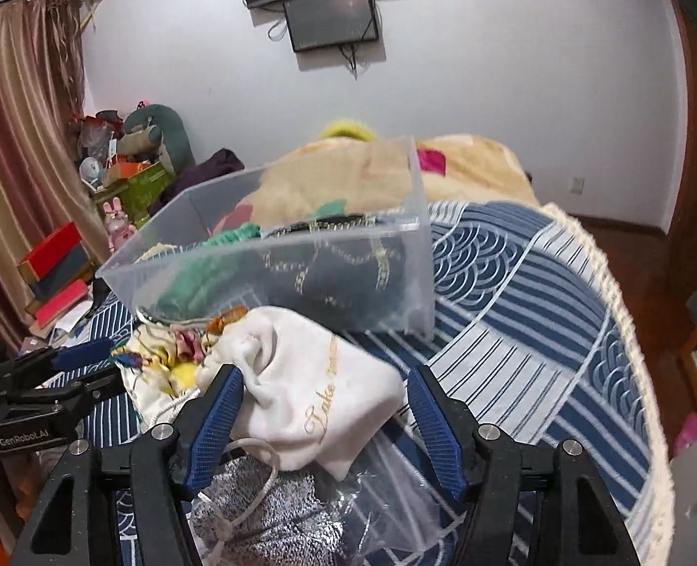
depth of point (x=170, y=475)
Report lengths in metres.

0.055 m.

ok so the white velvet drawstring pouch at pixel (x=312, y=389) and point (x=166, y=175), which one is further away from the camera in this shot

Point (x=166, y=175).

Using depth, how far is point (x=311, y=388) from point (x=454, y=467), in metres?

0.068 m.

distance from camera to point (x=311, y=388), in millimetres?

118 mm.

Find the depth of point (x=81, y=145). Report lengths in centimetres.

124.9 cm.

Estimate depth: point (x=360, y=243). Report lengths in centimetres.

13.6 cm.

